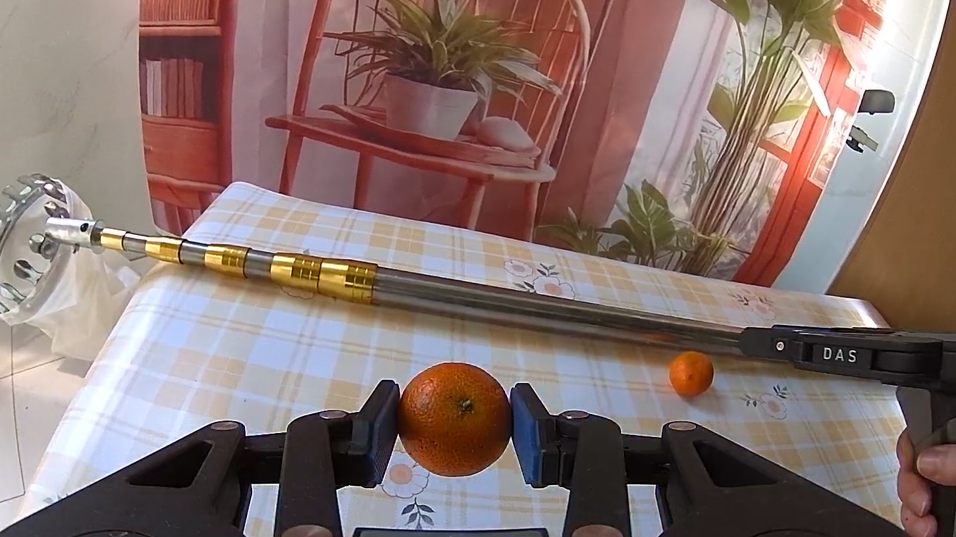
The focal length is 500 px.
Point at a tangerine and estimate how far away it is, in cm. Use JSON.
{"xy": [455, 414], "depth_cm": 12.7}
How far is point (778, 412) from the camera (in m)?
0.345
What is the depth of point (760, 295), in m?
0.511
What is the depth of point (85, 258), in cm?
36.5
